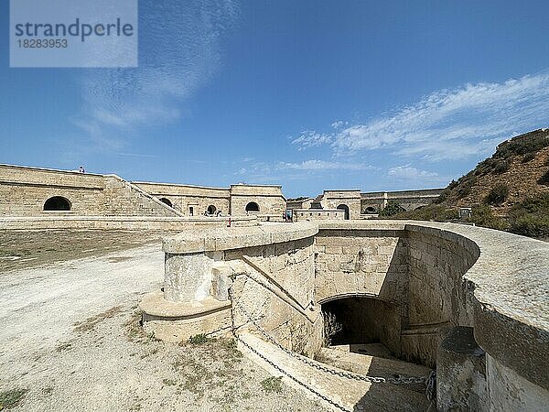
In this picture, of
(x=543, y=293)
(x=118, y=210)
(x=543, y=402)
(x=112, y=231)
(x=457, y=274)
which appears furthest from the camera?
(x=118, y=210)

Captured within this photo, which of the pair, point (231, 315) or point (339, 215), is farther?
point (339, 215)

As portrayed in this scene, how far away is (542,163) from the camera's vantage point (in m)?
16.6

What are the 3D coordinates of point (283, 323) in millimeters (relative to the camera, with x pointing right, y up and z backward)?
(159, -2154, -5023)

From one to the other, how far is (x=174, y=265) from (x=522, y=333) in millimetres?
3388

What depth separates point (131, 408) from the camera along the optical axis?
217 centimetres

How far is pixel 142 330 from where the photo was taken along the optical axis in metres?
3.47

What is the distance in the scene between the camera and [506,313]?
1129 mm

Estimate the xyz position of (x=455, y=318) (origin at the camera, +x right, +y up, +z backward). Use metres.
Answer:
(2.58, -1.60, -3.91)

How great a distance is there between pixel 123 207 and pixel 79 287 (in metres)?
14.7

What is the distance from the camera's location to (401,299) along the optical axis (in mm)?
7168

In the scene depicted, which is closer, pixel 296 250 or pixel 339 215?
pixel 296 250

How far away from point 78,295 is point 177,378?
131 inches

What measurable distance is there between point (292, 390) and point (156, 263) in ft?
18.9

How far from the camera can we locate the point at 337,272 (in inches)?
294

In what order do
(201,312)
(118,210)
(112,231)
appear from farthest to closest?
1. (118,210)
2. (112,231)
3. (201,312)

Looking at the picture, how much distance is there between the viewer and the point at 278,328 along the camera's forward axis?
4.87 m

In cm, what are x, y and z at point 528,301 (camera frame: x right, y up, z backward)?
(113, -43, -123)

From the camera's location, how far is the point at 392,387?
2.73 meters

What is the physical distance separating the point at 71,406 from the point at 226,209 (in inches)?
1042

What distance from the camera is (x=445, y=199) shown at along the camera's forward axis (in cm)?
2142

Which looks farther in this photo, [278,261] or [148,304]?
[278,261]

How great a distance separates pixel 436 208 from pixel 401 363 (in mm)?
15786
